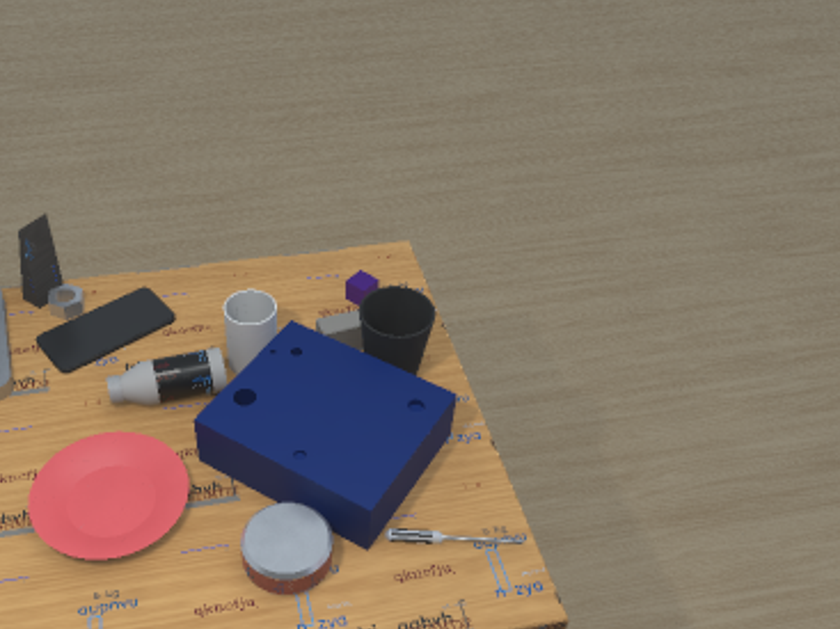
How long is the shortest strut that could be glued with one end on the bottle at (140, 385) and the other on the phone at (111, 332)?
~59 mm

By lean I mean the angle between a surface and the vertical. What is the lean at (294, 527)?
~90 deg

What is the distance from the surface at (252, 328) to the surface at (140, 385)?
~132 mm

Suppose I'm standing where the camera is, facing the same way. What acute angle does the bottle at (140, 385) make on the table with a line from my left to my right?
~20 deg

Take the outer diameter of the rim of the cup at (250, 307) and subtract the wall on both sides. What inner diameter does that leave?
~53 mm

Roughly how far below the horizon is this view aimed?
~42 deg

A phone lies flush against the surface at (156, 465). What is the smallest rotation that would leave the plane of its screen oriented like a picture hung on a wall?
~66 deg

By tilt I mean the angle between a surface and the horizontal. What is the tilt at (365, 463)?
~0 deg

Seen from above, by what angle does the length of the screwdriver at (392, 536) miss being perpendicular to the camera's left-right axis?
~85 deg

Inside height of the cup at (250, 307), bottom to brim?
~78 mm

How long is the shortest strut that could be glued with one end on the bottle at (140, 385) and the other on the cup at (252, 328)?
~11 mm

